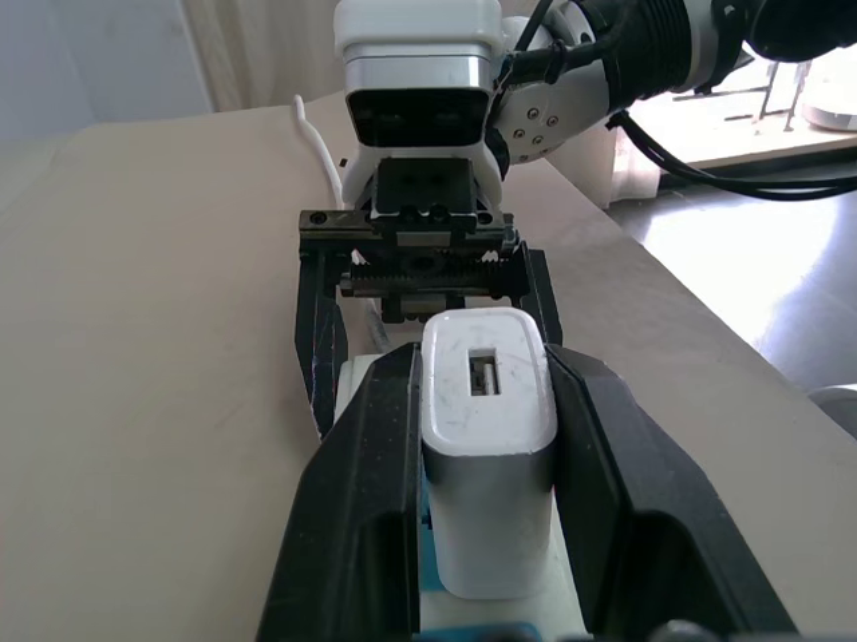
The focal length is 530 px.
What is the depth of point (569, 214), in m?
0.31
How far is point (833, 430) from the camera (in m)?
0.17
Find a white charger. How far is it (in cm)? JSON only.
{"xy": [488, 468], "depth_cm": 8.4}
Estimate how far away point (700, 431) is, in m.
0.18
